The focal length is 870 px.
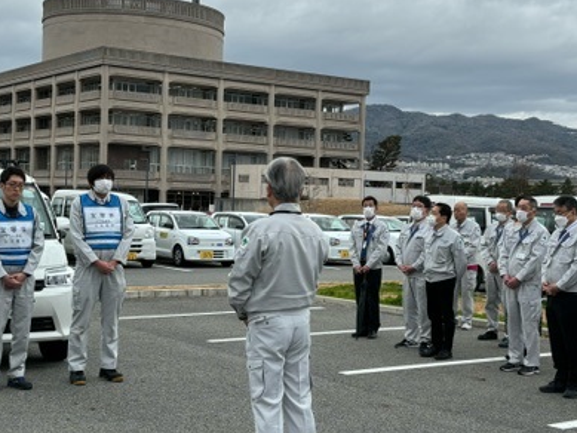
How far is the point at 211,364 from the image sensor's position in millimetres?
9377

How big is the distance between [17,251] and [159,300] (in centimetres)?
815

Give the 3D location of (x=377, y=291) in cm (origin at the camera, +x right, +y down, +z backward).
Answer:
(122, 103, -1188)

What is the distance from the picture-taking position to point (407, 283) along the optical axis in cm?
1149

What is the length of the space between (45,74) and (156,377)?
75.7m

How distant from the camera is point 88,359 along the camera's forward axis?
9424 millimetres

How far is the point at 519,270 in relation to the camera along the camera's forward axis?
9456 mm

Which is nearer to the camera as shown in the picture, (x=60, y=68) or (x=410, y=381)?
(x=410, y=381)

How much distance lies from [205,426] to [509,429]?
95.1 inches

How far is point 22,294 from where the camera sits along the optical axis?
7.96 meters

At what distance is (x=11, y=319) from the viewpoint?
8.08 meters

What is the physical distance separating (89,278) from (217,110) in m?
70.0

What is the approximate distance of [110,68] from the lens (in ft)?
237

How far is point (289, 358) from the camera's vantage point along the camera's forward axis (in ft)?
16.7

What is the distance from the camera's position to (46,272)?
349 inches

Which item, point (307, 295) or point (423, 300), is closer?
point (307, 295)

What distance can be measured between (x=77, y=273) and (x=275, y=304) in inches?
155

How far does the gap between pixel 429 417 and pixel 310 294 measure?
2.57 m

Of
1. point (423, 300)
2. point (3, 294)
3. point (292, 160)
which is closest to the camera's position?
point (292, 160)

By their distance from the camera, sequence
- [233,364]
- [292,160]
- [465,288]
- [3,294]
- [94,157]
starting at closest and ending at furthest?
[292,160], [3,294], [233,364], [465,288], [94,157]

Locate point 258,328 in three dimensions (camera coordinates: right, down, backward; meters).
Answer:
(-0.17, 0.66, -5.07)

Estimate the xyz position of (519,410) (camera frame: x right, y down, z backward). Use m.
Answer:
(2.05, 1.71, -7.61)

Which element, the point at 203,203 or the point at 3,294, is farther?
the point at 203,203
